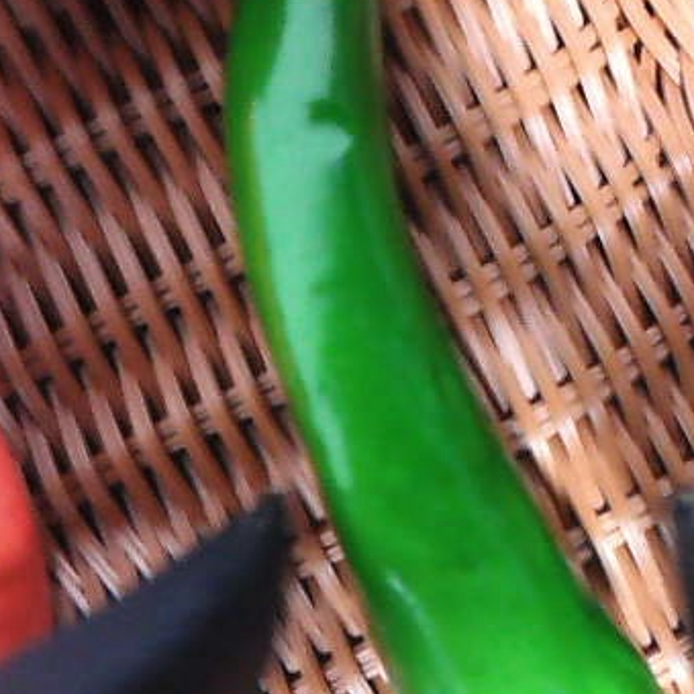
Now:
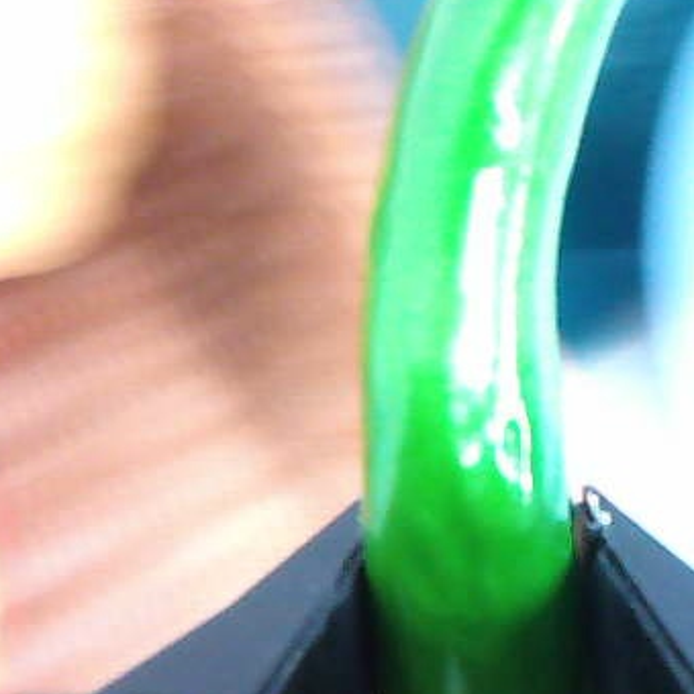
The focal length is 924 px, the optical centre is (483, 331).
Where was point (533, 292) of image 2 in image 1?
moved
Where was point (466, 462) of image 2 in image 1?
moved
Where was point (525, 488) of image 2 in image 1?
moved
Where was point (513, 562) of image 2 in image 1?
moved
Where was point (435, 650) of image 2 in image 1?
moved
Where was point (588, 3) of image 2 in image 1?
moved
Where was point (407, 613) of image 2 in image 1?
moved
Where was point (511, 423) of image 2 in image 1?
moved
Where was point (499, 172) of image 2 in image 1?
moved
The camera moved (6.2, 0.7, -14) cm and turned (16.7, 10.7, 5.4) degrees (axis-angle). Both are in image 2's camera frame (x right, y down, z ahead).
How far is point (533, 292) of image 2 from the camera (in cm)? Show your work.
In image 1: it moved, so can't triangulate
Estimated depth ≈ 10.0 cm
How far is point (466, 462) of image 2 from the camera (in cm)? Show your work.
In image 1: it moved, so can't triangulate
Estimated depth ≈ 9.7 cm
